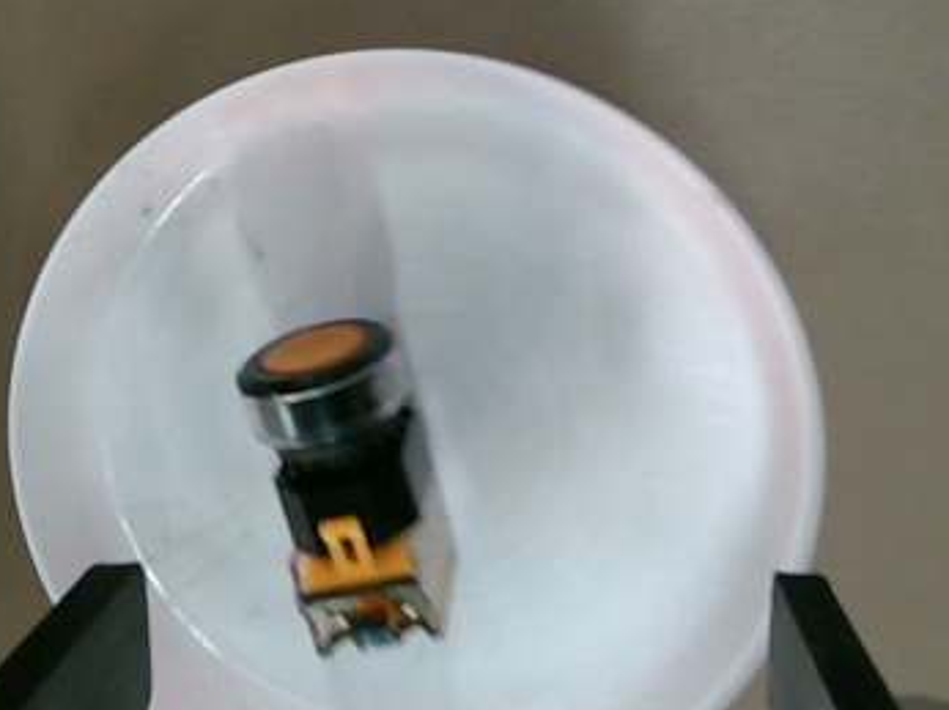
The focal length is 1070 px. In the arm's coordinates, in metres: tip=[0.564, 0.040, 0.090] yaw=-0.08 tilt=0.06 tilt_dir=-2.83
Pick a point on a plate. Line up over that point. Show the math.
Plate: pixel (596, 324)
Going straight down, the gripper lands at: (509, 411)
Offset right in the picture ≈ 0.020 m
Offset up in the picture ≈ 0.021 m
Picture right, in the arm's axes = (cos(yaw), sin(yaw)) = (cos(-0.08), sin(-0.08)) = (0.997, -0.080)
Picture up, in the arm's axes = (-sin(yaw), cos(yaw)) = (0.080, 0.997)
Move = offset right * picture right + offset up * picture up = 0.020 * (0.997, -0.080) + 0.021 * (0.080, 0.997) = (0.022, 0.019) m
Target = tip + move = (0.564, 0.040) + (0.022, 0.019) = (0.586, 0.059) m
Distance to move = sqrt(0.022^2 + 0.019^2) = 0.029 m
Already lined up (within 0.02 m)? 0.029 >= 0.02, so no
